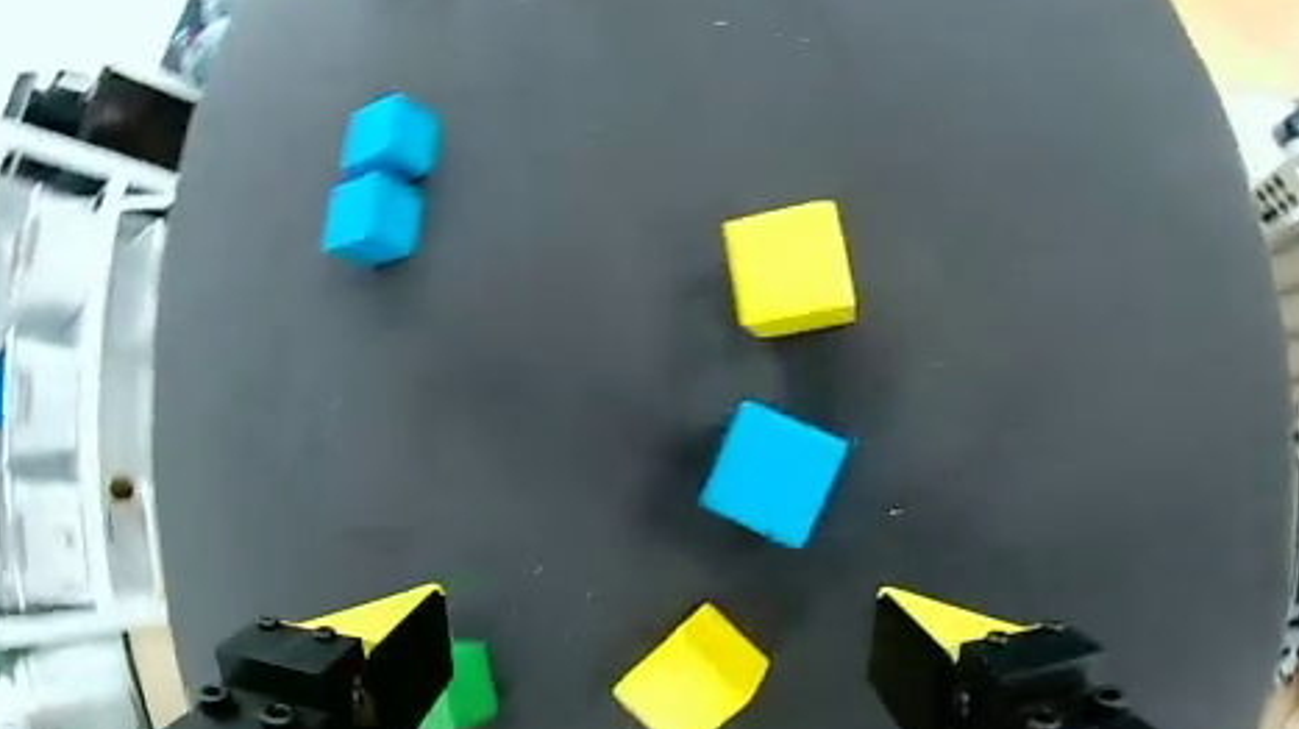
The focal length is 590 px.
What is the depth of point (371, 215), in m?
0.213
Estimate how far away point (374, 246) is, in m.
0.223
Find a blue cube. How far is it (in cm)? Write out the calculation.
Position in the image: (777, 466)
Edge pixels: (749, 527), (796, 420)
Apparent size = √((796 − 749)² + (527 − 420)²) = 117 px
Physical size ≈ 3.0 cm
Depth = focal length × physical size ÷ apparent size = 590 × 3.0 ÷ 117 = 15.1 cm
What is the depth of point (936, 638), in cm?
7.7
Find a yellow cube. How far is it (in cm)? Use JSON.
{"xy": [702, 674], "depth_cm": 14.9}
